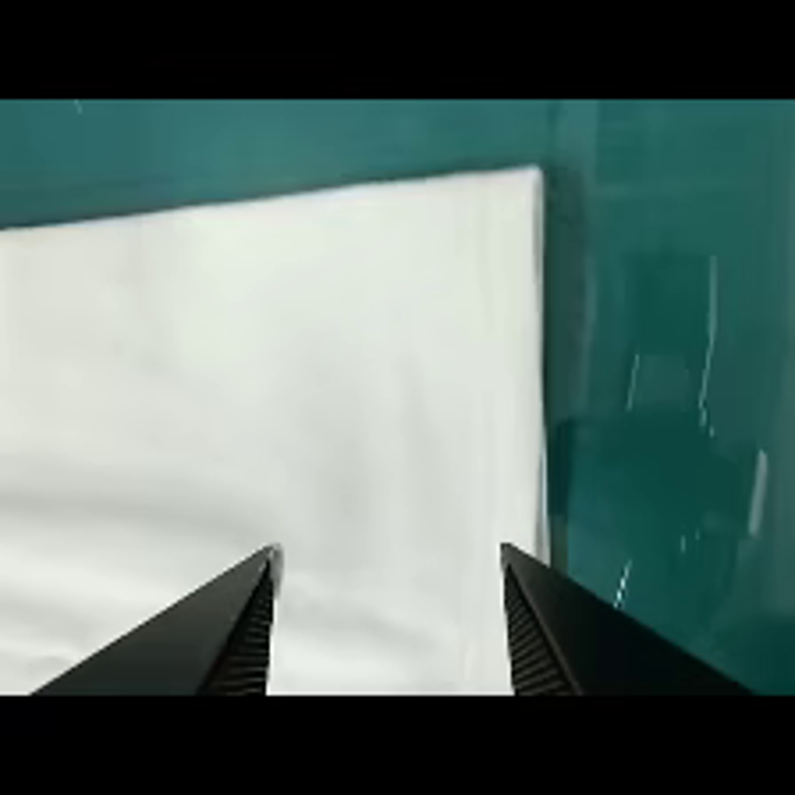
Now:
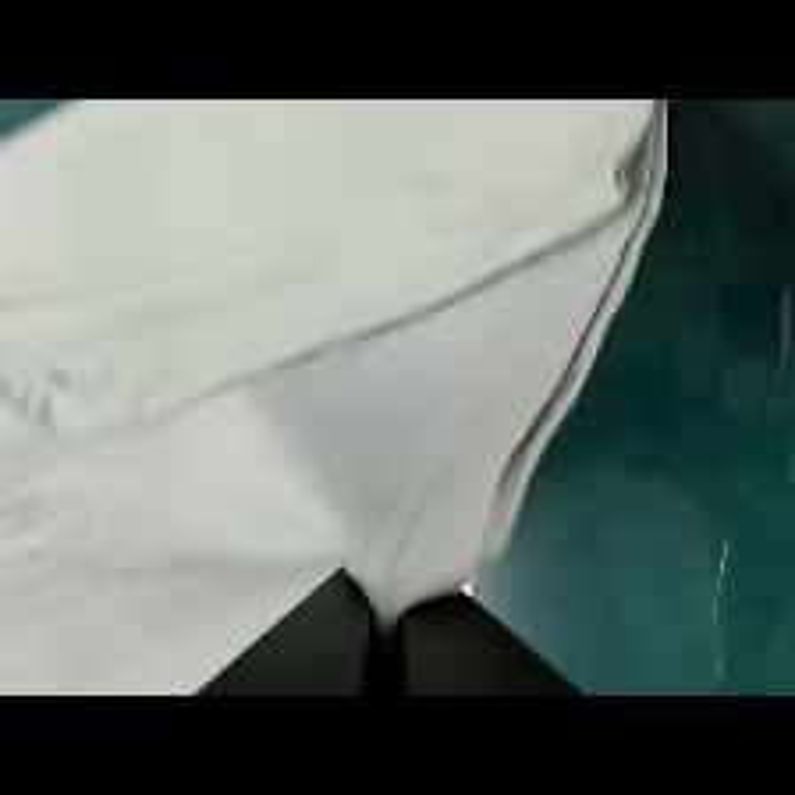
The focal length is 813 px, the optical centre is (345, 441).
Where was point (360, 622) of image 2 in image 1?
on the gripper
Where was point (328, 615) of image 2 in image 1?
on the gripper
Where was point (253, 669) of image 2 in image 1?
on the gripper
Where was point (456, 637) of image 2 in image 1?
on the gripper
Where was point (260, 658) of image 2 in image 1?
on the gripper
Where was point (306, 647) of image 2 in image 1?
on the gripper
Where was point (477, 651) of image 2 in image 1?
on the gripper
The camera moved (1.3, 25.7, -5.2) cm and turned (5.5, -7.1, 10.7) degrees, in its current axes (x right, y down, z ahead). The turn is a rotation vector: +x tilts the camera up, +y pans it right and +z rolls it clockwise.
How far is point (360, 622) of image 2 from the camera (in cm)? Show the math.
Same point in image 1: it moves with the camera, so can't triangulate
Depth ≈ 13.2 cm
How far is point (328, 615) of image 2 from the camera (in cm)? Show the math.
Same point in image 1: it moves with the camera, so can't triangulate
Depth ≈ 13.1 cm
